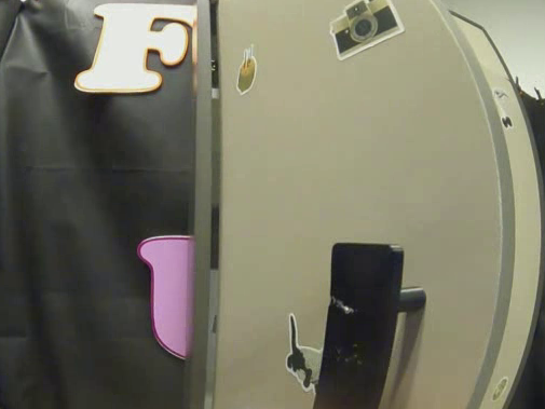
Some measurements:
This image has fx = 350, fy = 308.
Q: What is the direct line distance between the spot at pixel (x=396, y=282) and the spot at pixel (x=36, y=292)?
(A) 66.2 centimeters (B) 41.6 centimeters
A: (A) 66.2 centimeters
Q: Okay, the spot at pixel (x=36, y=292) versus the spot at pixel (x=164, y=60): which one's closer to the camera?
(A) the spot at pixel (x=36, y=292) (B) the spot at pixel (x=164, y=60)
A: (A) the spot at pixel (x=36, y=292)
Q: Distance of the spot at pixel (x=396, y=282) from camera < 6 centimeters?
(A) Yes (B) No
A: (B) No
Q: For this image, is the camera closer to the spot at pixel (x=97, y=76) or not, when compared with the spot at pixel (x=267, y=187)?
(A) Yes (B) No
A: (B) No
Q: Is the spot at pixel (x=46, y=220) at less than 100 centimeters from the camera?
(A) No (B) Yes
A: (B) Yes
